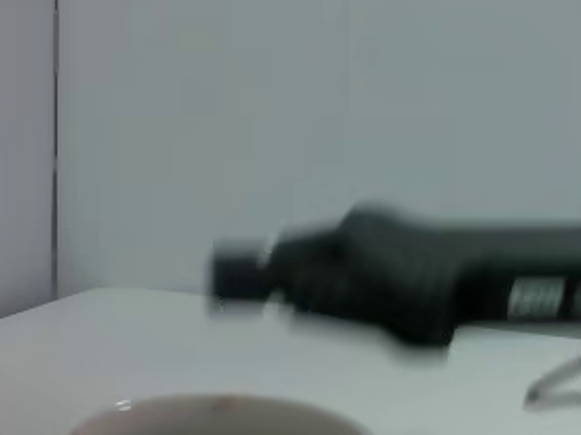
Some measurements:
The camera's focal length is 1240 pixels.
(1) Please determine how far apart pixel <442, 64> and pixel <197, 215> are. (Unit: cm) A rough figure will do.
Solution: about 21 centimeters
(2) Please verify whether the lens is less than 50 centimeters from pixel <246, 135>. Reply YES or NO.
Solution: NO
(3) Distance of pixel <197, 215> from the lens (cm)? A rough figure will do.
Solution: about 89 centimeters
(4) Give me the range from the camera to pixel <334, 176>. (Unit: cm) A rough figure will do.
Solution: about 85 centimeters
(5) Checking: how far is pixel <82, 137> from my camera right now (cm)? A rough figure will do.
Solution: about 90 centimeters
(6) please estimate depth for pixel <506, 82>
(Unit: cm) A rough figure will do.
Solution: about 81 centimeters
